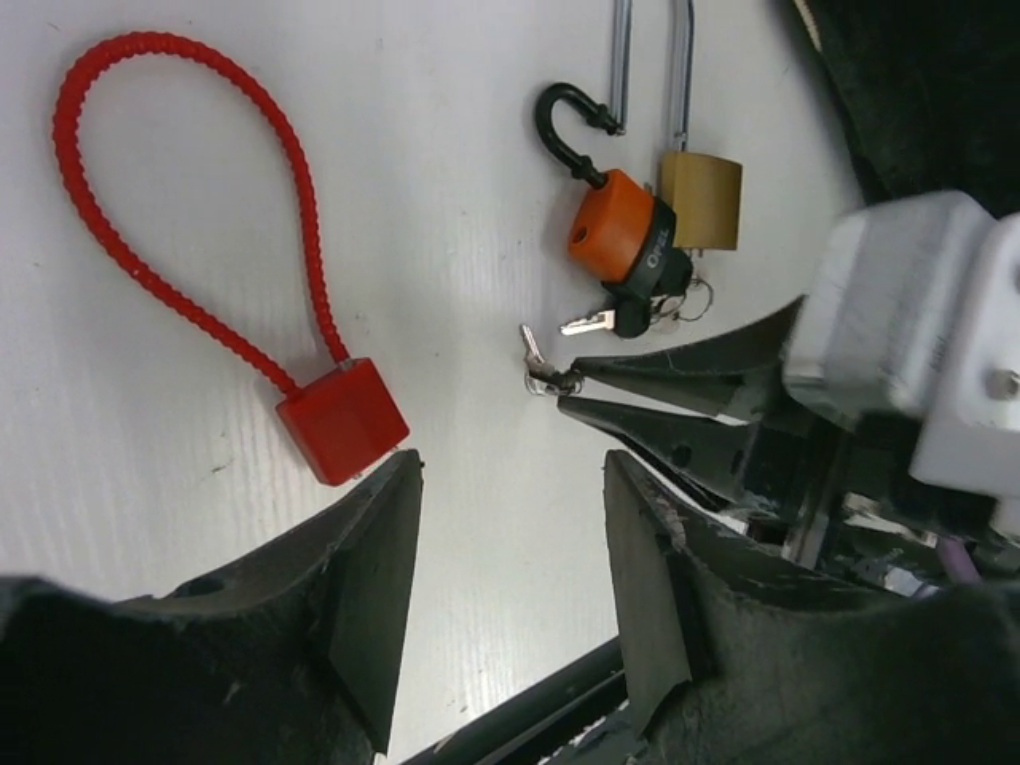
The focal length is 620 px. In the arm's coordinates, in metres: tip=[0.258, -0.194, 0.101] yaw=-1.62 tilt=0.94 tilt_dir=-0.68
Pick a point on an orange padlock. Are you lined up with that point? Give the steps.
Orange padlock: pixel (617, 228)
Spot straight below the gripper: (371, 411)
Error right in the image ≈ 0.114 m
Error up in the image ≈ 0.064 m
Image right, in the arm's axes = (cos(yaw), sin(yaw)) = (cos(-1.62), sin(-1.62)) = (-0.049, -0.999)
Image up, in the arm's axes = (-sin(yaw), cos(yaw)) = (0.999, -0.049)
Move = error right · image right + error up · image up = 0.114 · (-0.049, -0.999) + 0.064 · (0.999, -0.049) = (0.058, -0.117) m
Goal = tip + move = (0.258, -0.194) + (0.058, -0.117) = (0.316, -0.311) m
Length of the move = √(0.058² + (-0.117)²) = 0.131 m
Lined up (within 0.02 m)? 0.131 ≥ 0.02, so no
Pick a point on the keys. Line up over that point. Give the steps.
Keys: pixel (542, 372)
Spot straight below the gripper: (371, 411)
Error right in the image ≈ 0.088 m
Error up in the image ≈ 0.003 m
Image right, in the arm's axes = (cos(yaw), sin(yaw)) = (cos(-1.62), sin(-1.62)) = (-0.049, -0.999)
Image up, in the arm's axes = (-sin(yaw), cos(yaw)) = (0.999, -0.049)
Move = error right · image right + error up · image up = 0.088 · (-0.049, -0.999) + 0.003 · (0.999, -0.049) = (-0.001, -0.088) m
Goal = tip + move = (0.258, -0.194) + (-0.001, -0.088) = (0.257, -0.282) m
Length of the move = √((-0.001)² + (-0.088)²) = 0.088 m
Lined up already (within 0.02 m)? 0.088 ≥ 0.02, so no
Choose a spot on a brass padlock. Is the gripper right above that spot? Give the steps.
Brass padlock: pixel (702, 198)
Spot straight below the gripper: (371, 411)
Error right in the image ≈ 0.179 m
Error up in the image ≈ 0.081 m
Image right, in the arm's axes = (cos(yaw), sin(yaw)) = (cos(-1.62), sin(-1.62)) = (-0.049, -0.999)
Image up, in the arm's axes = (-sin(yaw), cos(yaw)) = (0.999, -0.049)
Move = error right · image right + error up · image up = 0.179 · (-0.049, -0.999) + 0.081 · (0.999, -0.049) = (0.072, -0.183) m
Goal = tip + move = (0.258, -0.194) + (0.072, -0.183) = (0.330, -0.377) m
Length of the move = √(0.072² + (-0.183)²) = 0.197 m
Lined up (within 0.02 m)? 0.197 ≥ 0.02, so no
